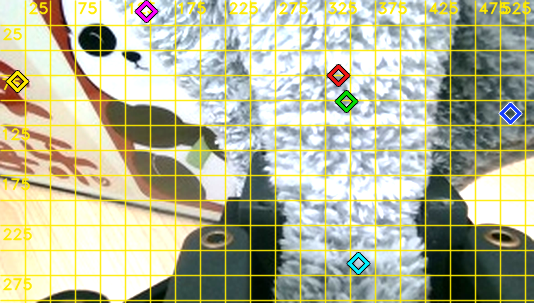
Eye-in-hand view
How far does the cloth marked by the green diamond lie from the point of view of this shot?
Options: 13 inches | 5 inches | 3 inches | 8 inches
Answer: 3 inches
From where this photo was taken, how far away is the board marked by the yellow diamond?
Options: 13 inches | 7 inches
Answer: 7 inches
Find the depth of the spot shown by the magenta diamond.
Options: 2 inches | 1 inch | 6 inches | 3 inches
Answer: 3 inches
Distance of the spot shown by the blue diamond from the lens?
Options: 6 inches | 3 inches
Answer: 3 inches
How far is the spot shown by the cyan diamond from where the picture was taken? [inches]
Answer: 3 inches
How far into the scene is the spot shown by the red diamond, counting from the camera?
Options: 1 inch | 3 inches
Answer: 3 inches
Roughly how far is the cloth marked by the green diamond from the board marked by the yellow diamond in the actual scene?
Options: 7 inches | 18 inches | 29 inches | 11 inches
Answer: 7 inches
